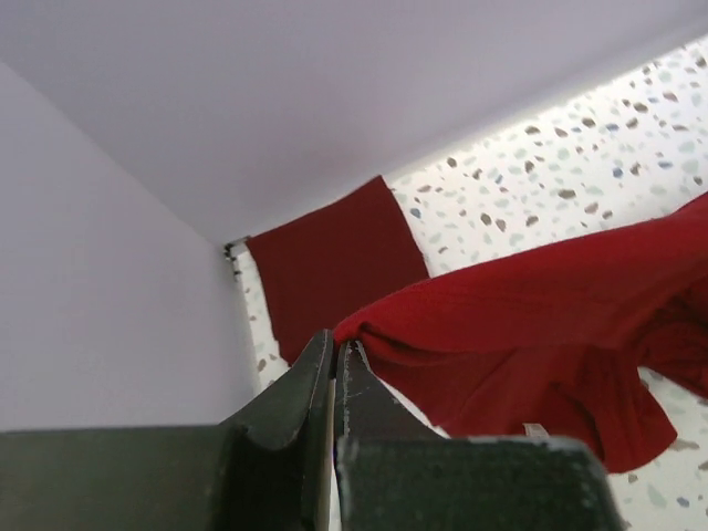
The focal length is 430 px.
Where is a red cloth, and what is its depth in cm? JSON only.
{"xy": [345, 254], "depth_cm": 63.1}
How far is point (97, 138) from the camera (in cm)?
51.1
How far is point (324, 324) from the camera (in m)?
0.591
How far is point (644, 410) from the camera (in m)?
0.435
